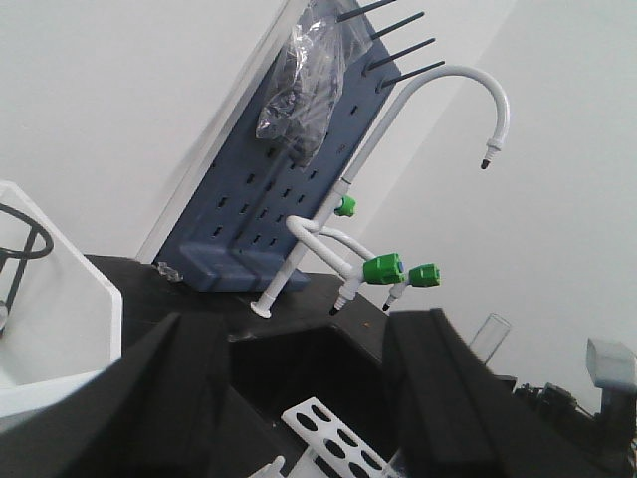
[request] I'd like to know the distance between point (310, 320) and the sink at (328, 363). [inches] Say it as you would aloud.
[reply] five inches
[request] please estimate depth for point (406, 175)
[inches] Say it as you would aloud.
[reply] fifty-seven inches
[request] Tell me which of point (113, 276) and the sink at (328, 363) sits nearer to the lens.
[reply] point (113, 276)
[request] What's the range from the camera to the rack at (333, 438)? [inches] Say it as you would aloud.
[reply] eighteen inches
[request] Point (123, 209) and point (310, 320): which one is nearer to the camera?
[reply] point (123, 209)
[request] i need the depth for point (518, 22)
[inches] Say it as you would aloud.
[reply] fifty-three inches
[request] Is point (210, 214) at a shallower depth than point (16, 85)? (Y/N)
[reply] N
